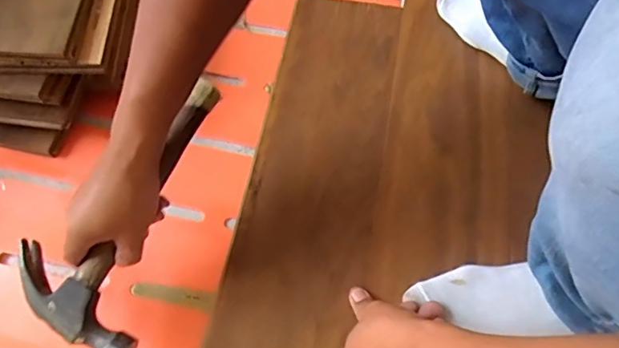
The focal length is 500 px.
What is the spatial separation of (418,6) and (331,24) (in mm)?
132

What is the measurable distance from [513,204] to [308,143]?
0.25 m

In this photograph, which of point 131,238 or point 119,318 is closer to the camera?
point 131,238

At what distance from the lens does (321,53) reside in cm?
66.5

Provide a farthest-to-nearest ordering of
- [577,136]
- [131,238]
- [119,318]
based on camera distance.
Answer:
[119,318] > [131,238] > [577,136]

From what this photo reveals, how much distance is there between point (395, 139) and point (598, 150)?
440mm

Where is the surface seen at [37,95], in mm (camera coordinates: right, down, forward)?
(-313, -90, 553)

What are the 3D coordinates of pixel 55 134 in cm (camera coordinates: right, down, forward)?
(-31.0, -4.8, 58.8)

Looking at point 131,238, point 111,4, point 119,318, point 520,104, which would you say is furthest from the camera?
point 520,104

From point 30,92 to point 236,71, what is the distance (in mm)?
346

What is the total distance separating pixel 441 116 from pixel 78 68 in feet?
1.44

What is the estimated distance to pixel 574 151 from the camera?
7.48 inches

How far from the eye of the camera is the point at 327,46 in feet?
2.20

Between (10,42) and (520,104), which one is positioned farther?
(520,104)

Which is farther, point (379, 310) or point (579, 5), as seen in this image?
point (379, 310)

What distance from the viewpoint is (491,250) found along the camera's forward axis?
0.56 m

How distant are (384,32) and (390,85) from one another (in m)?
0.08

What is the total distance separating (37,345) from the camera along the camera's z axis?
1.678 ft

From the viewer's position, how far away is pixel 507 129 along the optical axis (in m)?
0.63

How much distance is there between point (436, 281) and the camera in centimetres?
52.5

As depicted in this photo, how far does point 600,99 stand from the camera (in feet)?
0.56

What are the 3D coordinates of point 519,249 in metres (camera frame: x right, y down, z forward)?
(0.231, 0.084, 0.565)

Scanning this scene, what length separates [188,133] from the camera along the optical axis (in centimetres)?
49.5
